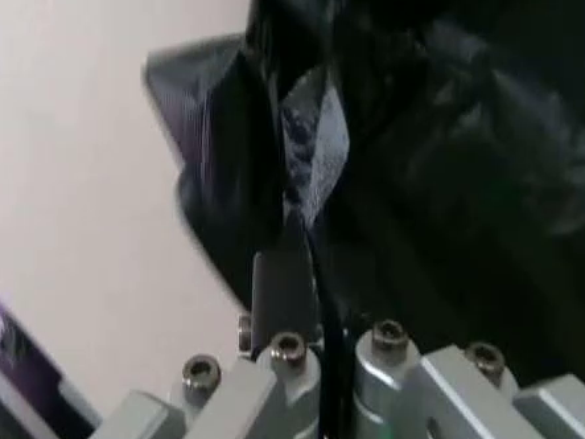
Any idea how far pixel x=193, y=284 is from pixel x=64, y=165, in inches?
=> 6.5
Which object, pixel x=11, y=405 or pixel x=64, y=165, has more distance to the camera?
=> pixel x=11, y=405
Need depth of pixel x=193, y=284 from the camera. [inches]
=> 17.4
